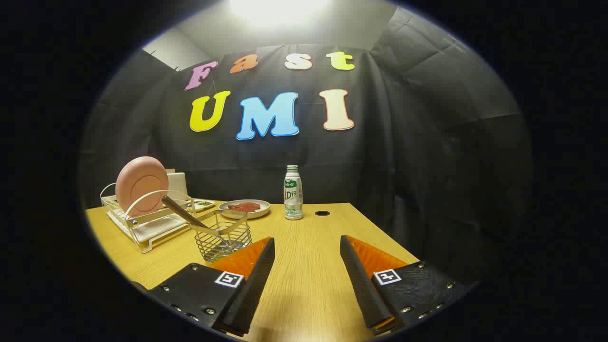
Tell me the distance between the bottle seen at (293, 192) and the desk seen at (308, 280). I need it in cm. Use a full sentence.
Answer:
The desk seen at (308, 280) lies at a distance from the bottle seen at (293, 192) of about 33.4 centimeters.
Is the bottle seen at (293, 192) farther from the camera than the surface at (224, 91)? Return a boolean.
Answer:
false
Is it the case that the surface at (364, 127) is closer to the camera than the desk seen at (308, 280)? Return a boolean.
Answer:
false
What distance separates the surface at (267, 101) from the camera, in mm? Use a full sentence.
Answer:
Measured from the camera, the surface at (267, 101) is 778 millimeters away.
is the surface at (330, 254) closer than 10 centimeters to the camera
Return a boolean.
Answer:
false
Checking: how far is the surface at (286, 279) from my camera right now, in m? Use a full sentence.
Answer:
The surface at (286, 279) lies at roughly 0.190 meters from the camera.
